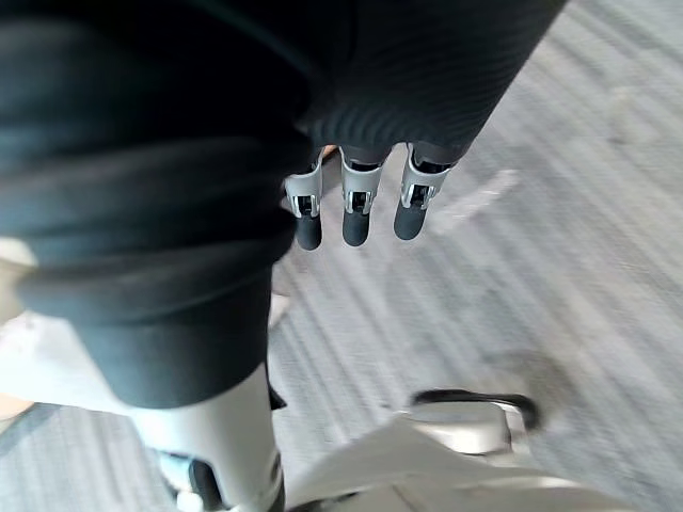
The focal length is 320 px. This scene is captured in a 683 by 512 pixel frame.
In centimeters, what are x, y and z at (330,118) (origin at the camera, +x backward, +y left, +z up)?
(-6.8, 0.0, 3.2)

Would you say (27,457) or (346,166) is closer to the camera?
(346,166)

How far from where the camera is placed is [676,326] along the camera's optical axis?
0.444 meters

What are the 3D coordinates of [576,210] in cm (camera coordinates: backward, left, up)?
(-52.1, -39.5, 9.3)

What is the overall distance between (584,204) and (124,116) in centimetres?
64.9

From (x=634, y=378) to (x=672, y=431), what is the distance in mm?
80

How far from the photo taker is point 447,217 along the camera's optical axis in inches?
23.72

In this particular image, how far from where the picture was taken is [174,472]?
6.6 cm

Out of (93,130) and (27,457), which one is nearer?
(93,130)

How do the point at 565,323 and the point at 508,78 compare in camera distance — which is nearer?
the point at 508,78

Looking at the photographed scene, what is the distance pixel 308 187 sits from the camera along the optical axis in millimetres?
146

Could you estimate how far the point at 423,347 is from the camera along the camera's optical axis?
58.3cm

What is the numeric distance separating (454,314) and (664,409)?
11.83 inches

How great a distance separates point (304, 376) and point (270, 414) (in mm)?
629

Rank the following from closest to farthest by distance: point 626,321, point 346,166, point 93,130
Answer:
point 93,130 < point 346,166 < point 626,321

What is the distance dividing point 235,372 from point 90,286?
0.028 m

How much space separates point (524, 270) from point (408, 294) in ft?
0.643

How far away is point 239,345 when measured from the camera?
61mm

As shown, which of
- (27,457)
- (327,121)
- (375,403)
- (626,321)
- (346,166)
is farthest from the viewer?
(27,457)

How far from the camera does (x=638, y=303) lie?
1.533ft

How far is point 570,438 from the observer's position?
1.546ft

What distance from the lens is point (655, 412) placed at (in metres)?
0.438

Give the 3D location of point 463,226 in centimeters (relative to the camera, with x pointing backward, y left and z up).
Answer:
(-58.9, -23.9, 7.6)
